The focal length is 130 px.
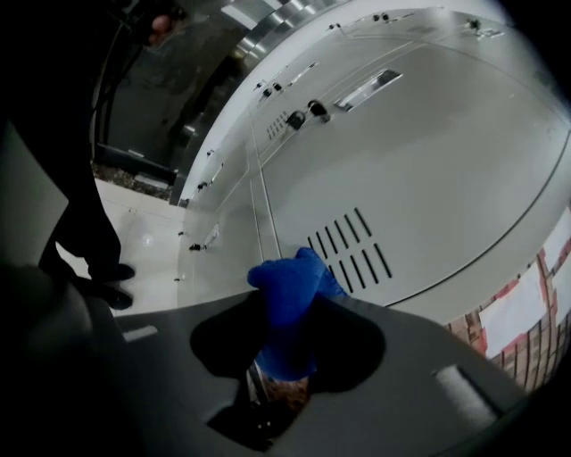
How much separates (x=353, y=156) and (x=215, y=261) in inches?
13.08

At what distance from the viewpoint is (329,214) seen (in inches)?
5.08

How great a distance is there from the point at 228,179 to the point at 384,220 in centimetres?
37.5

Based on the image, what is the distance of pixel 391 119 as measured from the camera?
98 millimetres

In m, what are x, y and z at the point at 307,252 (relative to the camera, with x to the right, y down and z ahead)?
(0.019, 0.026, 0.123)

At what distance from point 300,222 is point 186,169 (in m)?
0.982

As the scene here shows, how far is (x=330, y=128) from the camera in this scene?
0.151 m

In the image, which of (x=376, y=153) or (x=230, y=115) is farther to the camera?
(x=230, y=115)

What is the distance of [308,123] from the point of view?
0.184 meters

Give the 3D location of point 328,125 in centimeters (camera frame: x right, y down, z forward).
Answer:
(5.7, -13.4, 15.5)

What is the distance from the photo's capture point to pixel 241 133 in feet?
1.387

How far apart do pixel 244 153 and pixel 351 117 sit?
0.936 ft

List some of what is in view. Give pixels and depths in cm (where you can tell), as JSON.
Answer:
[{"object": "cloth", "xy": [290, 294], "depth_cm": 7.8}, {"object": "door", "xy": [429, 197]}]

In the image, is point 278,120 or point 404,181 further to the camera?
point 278,120

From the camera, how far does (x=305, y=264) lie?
0.088 metres

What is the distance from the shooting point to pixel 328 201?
0.133 metres

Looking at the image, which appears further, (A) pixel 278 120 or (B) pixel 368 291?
(A) pixel 278 120

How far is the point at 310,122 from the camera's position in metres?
0.181
